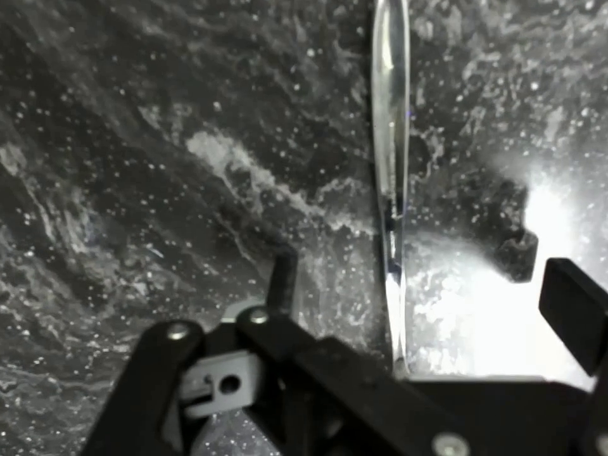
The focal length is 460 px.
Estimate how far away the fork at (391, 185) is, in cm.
14.4
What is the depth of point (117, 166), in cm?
14.3
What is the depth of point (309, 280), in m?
0.16
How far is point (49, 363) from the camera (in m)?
0.16
